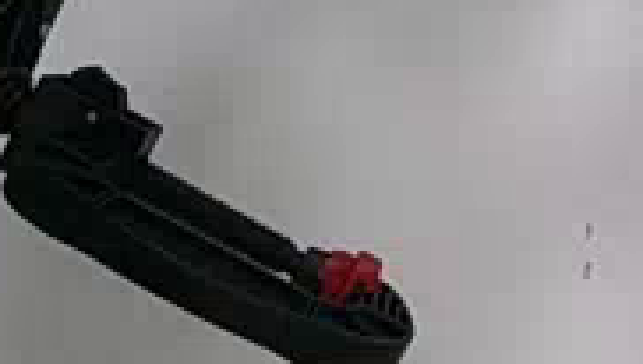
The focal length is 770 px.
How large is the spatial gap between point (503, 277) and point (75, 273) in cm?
25.4

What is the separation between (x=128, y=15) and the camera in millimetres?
510

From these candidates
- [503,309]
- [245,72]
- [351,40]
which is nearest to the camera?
[503,309]

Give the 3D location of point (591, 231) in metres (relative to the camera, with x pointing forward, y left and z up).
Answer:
(0.557, -0.204, -0.038)

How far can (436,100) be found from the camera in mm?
578

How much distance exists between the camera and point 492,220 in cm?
52.6

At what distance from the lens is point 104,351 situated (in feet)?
1.265

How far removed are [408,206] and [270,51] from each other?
0.144 metres

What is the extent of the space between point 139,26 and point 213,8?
5.7 cm

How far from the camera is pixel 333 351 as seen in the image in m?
0.198

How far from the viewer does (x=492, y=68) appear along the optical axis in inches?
24.73

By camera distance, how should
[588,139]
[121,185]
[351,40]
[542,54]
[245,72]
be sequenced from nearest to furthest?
1. [121,185]
2. [245,72]
3. [351,40]
4. [588,139]
5. [542,54]

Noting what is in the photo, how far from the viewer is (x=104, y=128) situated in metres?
0.224

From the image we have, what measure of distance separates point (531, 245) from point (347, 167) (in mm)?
141

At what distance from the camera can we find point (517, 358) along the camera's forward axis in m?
0.464

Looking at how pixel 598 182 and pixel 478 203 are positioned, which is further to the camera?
pixel 598 182

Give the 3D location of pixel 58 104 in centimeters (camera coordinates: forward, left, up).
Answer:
(22.3, 6.8, 2.1)

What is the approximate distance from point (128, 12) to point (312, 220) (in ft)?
0.585

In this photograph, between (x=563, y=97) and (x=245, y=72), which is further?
(x=563, y=97)

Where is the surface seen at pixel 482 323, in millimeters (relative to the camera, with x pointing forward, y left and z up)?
(470, -100, -88)

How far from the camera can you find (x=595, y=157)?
0.612 m

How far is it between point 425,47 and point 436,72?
26 millimetres

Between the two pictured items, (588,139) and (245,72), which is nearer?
(245,72)
